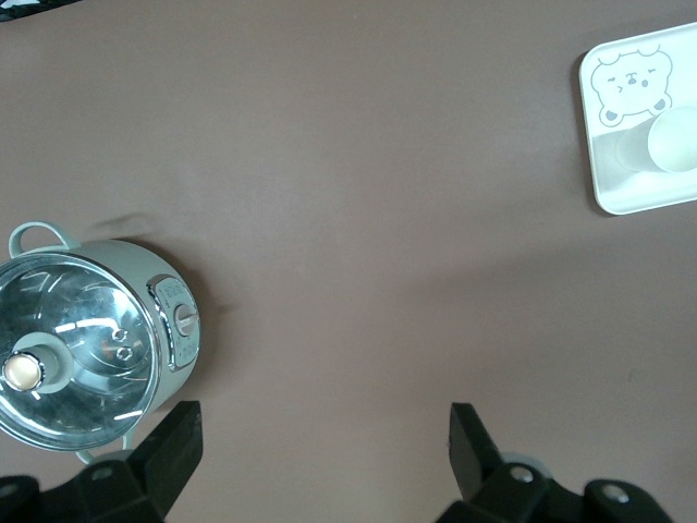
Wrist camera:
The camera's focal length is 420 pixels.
Input: Give me the range from the camera to the tray. (Unit: m) Roughly is fine.
Output: ~0.56 metres
